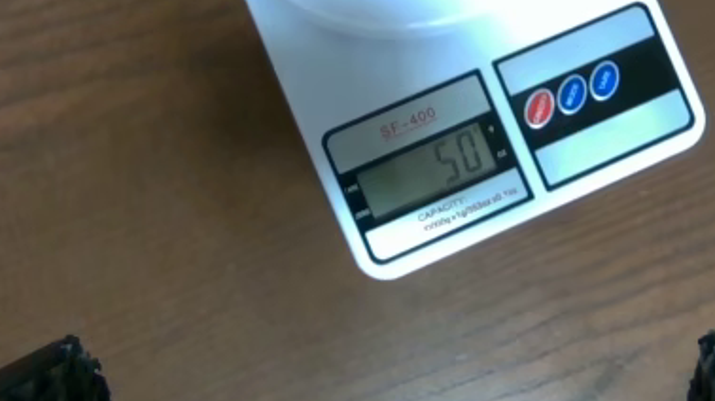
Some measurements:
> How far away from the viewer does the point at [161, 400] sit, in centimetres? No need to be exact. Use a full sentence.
From the viewpoint of this photo, the point at [161, 400] is 25 centimetres away.
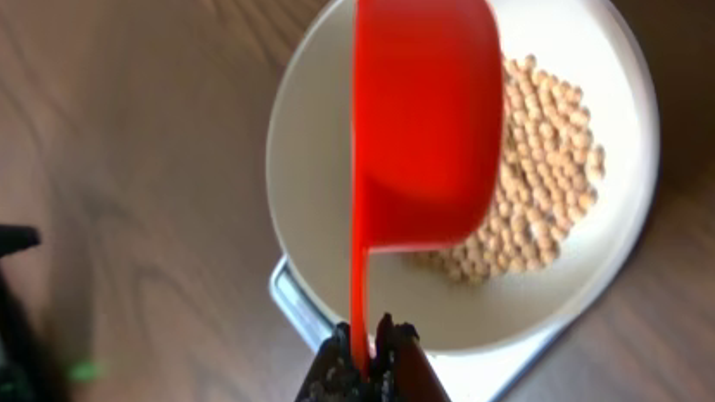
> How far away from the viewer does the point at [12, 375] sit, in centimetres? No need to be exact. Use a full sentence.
From the viewpoint of this photo, the point at [12, 375] is 53 centimetres away.
